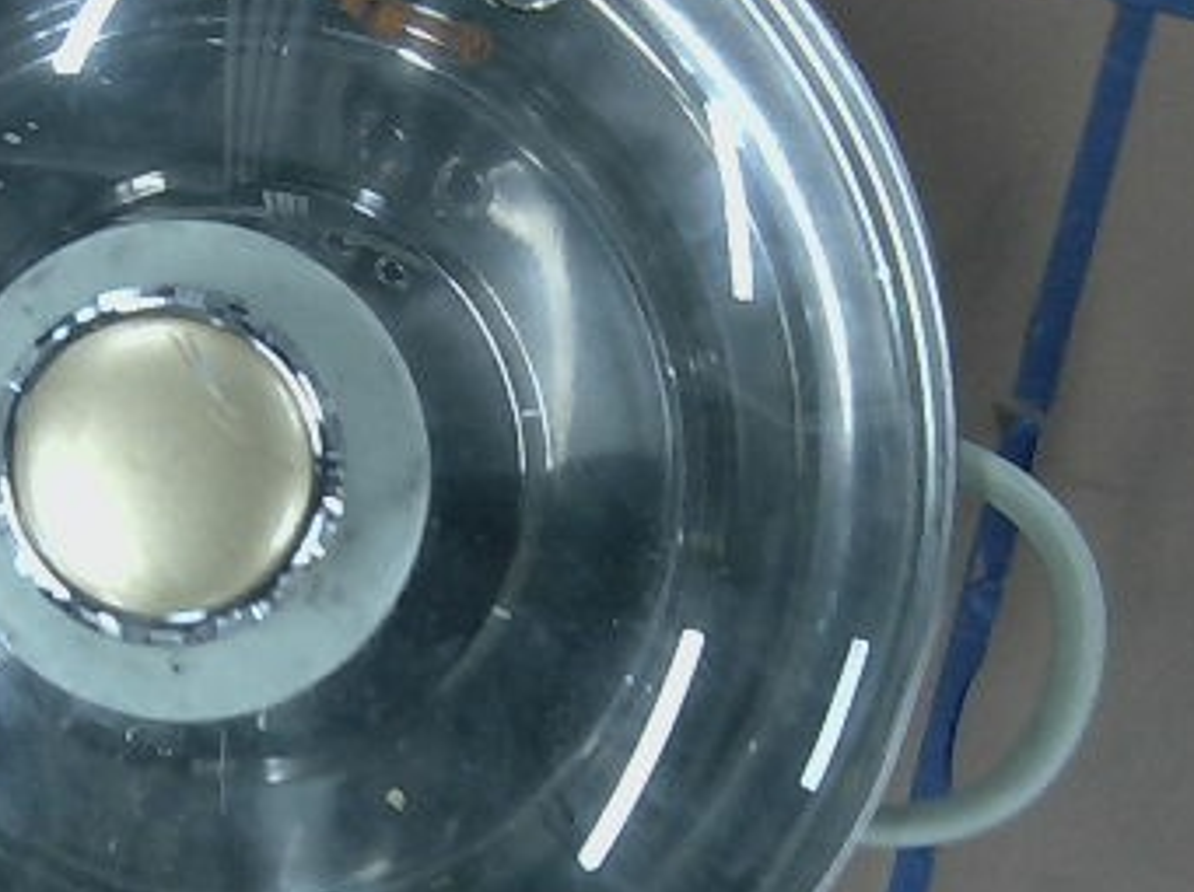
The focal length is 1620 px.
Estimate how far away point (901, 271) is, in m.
0.26
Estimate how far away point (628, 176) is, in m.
0.31
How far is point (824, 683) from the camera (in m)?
0.27
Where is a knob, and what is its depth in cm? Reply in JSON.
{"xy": [159, 466], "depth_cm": 20.1}
